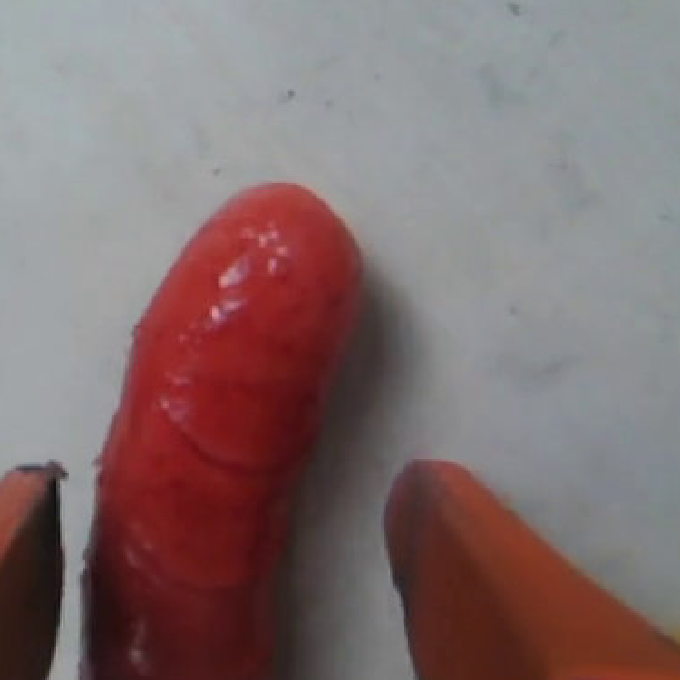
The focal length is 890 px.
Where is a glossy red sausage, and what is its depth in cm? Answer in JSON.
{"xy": [240, 336], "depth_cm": 10.5}
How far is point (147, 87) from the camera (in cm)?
12.9
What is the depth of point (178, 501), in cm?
10.9
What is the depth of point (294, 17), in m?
0.12
